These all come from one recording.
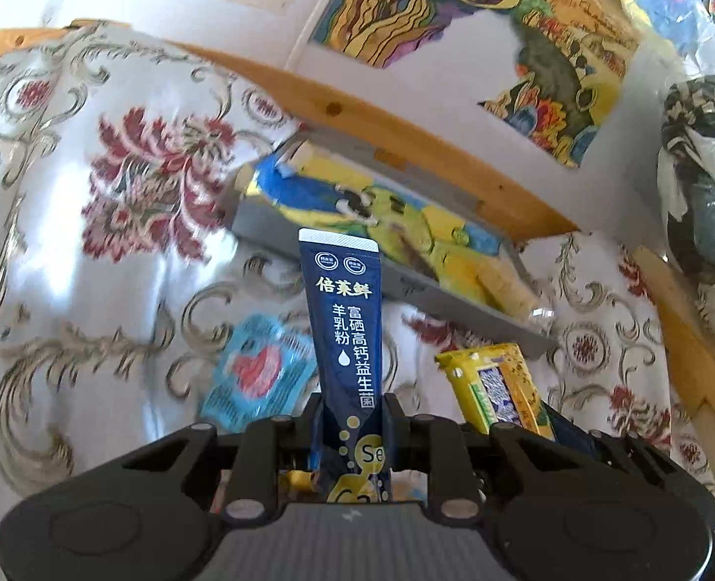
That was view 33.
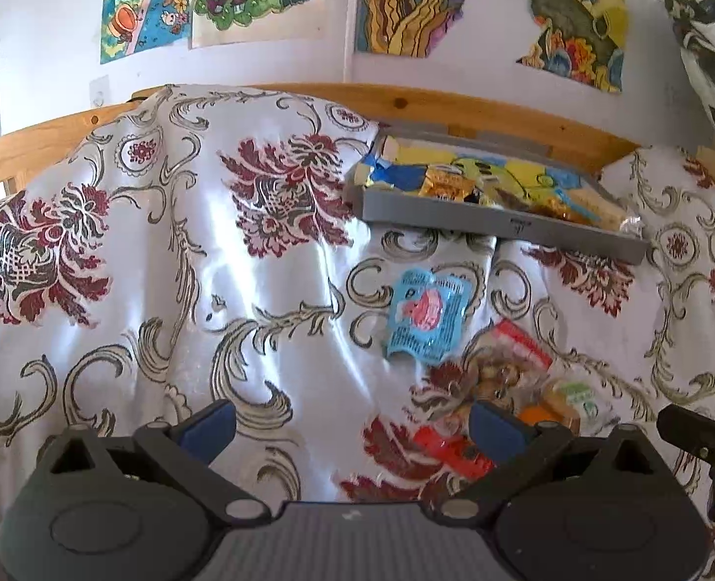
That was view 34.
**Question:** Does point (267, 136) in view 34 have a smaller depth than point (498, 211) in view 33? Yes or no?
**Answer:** yes

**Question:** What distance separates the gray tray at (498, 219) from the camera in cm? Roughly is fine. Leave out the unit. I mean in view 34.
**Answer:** 36

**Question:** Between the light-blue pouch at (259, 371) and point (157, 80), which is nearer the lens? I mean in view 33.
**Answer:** light-blue pouch at (259, 371)

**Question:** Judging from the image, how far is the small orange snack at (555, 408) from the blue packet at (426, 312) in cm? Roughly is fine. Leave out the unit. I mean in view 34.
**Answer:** 13

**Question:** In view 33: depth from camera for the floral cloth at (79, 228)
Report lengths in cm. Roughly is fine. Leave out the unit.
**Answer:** 20

